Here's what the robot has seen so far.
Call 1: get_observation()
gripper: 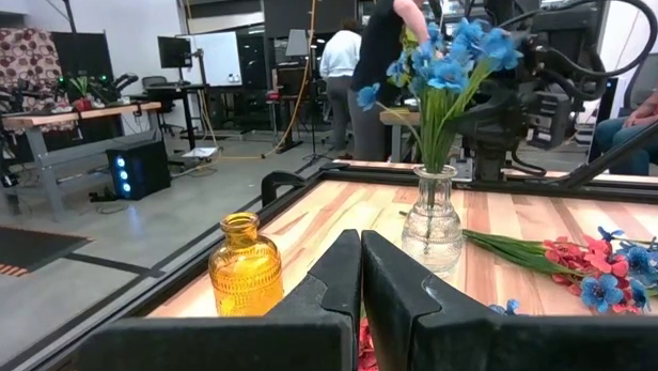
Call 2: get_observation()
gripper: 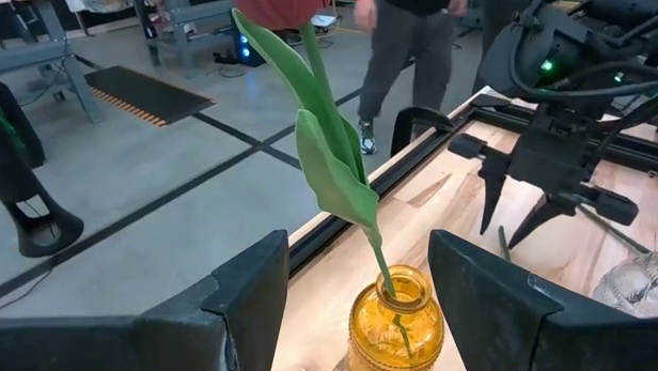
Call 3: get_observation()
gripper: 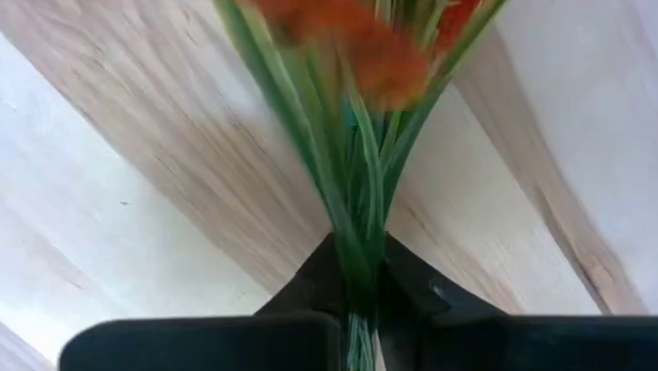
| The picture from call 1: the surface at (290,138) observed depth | 5.1 meters |
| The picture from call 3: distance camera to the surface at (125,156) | 0.1 meters |
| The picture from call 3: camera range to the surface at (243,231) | 0.1 meters |
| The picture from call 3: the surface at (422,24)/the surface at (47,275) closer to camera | The surface at (422,24) |
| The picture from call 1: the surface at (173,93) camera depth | 3.9 meters |
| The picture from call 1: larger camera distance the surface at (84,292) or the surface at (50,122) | The surface at (50,122) |
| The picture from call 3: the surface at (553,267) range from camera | 0.1 meters |
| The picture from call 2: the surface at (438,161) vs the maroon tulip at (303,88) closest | The maroon tulip at (303,88) |
